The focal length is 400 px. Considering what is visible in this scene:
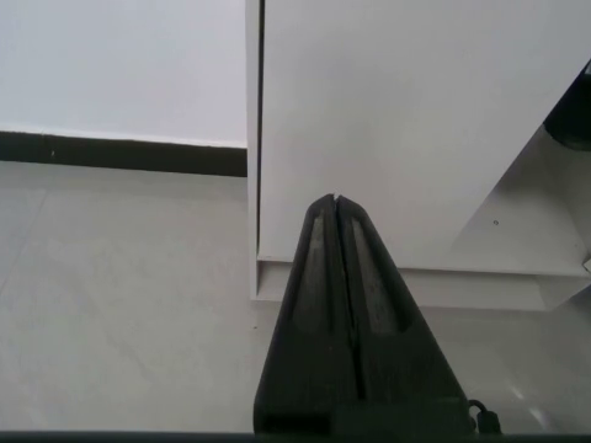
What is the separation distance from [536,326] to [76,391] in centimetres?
79.4

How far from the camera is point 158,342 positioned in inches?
25.83

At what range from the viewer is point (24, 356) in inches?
24.53

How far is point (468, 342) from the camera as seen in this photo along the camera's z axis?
2.340ft

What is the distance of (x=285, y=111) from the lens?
0.375 m

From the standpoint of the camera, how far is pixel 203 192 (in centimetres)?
82.8

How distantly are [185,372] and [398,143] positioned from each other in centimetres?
47.9

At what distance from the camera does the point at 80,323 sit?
661 millimetres

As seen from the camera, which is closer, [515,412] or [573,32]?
[573,32]

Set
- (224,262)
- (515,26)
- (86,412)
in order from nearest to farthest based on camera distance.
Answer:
(515,26)
(86,412)
(224,262)

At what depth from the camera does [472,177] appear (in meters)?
0.449

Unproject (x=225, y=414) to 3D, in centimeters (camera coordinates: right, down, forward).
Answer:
(-10.6, 29.2, 60.7)

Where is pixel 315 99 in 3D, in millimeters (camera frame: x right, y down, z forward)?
(18, -111, 365)

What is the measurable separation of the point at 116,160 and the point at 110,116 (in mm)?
103

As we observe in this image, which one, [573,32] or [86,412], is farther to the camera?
[86,412]

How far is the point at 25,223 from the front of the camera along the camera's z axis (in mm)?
751

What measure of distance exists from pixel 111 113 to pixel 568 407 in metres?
0.952

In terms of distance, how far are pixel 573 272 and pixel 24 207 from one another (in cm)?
97.3

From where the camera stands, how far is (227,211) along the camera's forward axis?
0.810 meters

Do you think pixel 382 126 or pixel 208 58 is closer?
pixel 382 126

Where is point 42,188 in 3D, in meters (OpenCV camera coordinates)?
(-0.498, -0.064, 0.797)

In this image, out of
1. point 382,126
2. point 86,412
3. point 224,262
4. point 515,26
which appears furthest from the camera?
point 224,262

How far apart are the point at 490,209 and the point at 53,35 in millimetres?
755
